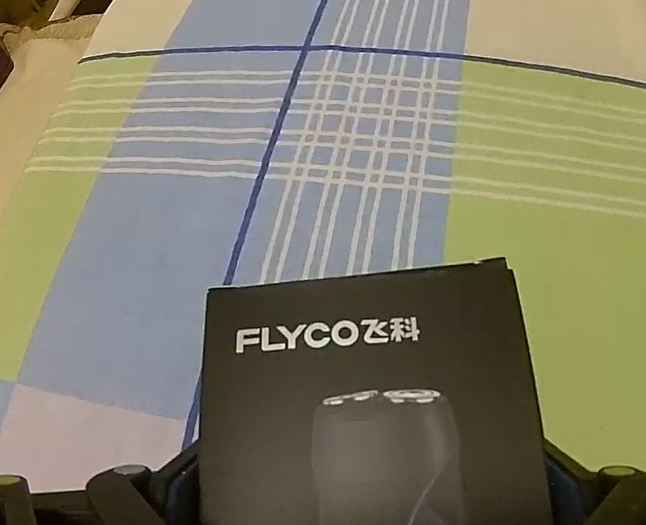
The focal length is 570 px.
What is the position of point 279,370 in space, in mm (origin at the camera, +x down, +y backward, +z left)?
(24, -129, 10)

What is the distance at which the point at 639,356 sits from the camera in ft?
0.55

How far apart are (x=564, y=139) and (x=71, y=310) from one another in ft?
0.67

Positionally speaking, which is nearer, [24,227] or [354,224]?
[354,224]

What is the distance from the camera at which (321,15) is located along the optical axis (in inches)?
10.62

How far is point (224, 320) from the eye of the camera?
13.8 centimetres

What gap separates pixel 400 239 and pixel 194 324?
3.06 inches

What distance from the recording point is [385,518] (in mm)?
109

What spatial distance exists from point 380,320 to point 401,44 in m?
0.17

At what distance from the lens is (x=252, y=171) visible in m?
0.23

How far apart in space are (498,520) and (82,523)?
0.08 meters

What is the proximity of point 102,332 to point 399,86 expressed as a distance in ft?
0.51

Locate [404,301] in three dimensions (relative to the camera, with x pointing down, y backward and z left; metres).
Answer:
(0.009, -0.133, -0.019)

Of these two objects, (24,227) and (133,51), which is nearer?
(24,227)

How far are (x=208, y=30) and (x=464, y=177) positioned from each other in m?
0.16

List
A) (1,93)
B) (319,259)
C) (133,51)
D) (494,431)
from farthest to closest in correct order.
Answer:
(1,93) > (133,51) > (319,259) > (494,431)

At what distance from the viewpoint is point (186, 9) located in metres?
0.29

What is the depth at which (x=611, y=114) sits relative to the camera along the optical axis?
0.22 metres

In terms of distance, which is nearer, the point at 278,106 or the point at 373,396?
the point at 373,396

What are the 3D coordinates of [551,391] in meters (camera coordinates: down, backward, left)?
(0.040, -0.166, -0.071)

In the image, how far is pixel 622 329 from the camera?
172mm

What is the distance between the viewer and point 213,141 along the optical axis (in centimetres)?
23.7

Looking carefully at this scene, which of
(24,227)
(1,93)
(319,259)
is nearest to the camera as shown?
(319,259)
